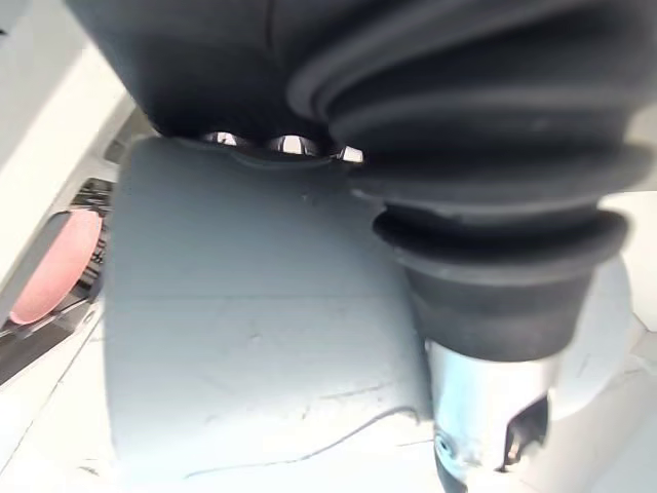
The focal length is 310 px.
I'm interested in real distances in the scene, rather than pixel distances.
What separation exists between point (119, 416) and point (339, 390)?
4.3 centimetres

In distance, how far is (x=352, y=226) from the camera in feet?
0.25

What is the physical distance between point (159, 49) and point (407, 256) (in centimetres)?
6.4

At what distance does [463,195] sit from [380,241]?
2.7 cm

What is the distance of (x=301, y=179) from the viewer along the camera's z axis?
78 millimetres

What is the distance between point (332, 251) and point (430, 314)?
2.6cm

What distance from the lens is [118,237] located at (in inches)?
2.59

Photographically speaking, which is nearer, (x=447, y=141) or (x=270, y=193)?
(x=447, y=141)

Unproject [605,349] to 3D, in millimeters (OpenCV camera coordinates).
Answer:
(75, 27, 88)

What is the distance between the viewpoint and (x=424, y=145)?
0.175 feet

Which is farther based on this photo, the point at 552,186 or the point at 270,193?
the point at 270,193

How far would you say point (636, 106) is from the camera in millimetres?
48

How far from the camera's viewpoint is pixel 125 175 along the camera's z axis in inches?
2.74

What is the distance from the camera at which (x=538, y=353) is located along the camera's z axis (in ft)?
0.20

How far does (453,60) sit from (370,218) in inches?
1.47

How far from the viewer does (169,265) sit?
0.07 meters

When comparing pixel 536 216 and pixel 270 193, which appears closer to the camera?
pixel 536 216

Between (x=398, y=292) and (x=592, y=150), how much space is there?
0.142 ft

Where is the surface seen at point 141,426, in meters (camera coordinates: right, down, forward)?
(-0.038, 0.033, 0.060)

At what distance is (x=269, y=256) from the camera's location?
0.07 meters

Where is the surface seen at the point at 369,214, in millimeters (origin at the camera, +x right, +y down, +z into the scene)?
(8, -10, 77)
